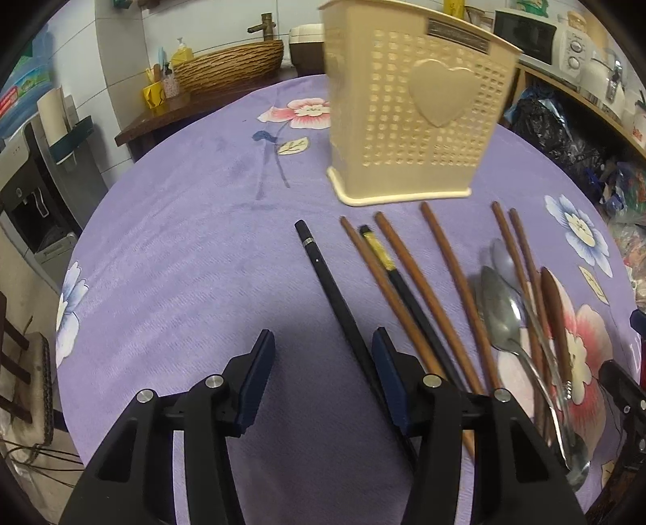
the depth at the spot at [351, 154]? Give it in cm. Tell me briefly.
Maybe 15.3 centimeters.
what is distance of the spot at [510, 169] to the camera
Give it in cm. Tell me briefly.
About 24.2 centimeters from the camera.
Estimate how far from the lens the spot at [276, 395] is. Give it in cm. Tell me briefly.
Around 10.8 centimeters.
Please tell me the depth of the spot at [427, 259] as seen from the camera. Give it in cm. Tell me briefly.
15.5 centimeters from the camera.
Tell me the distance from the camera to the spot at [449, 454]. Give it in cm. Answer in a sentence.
It's about 4.3 centimeters away.
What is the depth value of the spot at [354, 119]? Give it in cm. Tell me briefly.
13.0 centimeters, roughly.
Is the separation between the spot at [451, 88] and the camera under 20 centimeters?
yes
